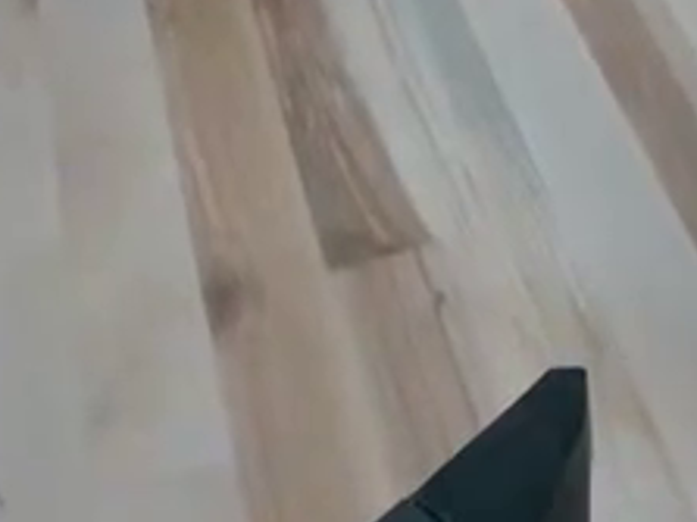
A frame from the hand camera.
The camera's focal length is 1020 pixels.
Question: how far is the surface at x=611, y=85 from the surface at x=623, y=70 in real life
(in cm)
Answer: 1.1 cm

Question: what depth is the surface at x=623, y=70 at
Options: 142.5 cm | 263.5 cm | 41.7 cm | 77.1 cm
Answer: 41.7 cm

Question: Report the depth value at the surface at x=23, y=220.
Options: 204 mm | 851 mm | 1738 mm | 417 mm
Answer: 417 mm

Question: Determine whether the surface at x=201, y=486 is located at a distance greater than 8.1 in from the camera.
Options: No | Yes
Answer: Yes

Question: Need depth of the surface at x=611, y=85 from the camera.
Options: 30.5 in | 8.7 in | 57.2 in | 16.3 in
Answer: 16.3 in

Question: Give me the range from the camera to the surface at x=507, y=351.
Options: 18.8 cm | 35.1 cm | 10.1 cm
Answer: 35.1 cm

